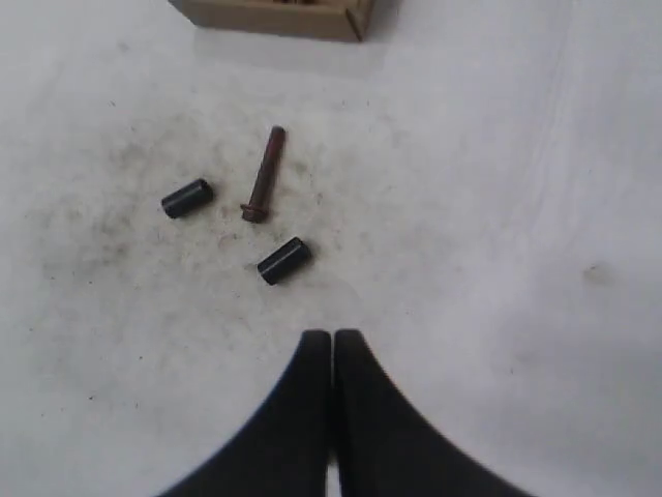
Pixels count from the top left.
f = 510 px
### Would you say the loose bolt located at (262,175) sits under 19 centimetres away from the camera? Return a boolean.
False

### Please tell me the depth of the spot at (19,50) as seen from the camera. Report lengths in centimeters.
47.4 centimetres

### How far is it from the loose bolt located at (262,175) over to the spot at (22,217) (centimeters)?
22.0 centimetres

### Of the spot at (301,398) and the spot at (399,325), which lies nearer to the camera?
The spot at (301,398)

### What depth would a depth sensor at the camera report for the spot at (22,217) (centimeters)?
42.5 centimetres

